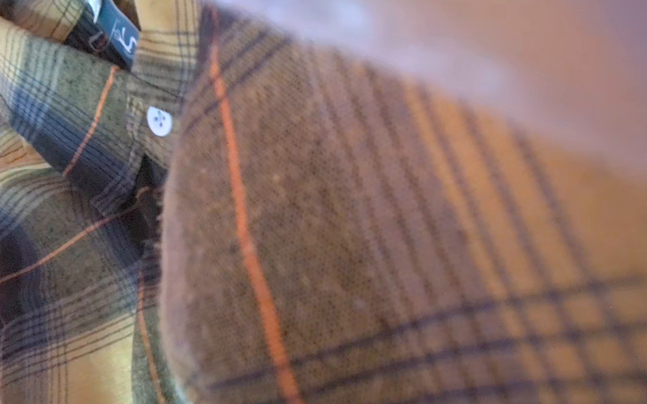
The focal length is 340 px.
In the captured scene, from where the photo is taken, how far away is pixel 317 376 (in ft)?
0.20

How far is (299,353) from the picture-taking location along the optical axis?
0.06 meters

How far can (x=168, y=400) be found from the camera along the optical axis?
0.527 feet

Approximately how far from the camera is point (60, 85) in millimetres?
128

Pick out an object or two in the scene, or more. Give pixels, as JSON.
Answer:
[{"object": "folded yellow plaid shirt", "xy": [89, 260]}]
